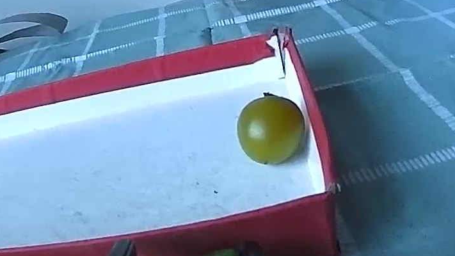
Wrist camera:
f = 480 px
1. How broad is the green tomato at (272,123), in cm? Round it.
4 cm
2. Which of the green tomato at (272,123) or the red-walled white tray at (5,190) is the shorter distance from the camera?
the green tomato
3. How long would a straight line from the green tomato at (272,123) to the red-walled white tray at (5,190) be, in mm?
176 mm
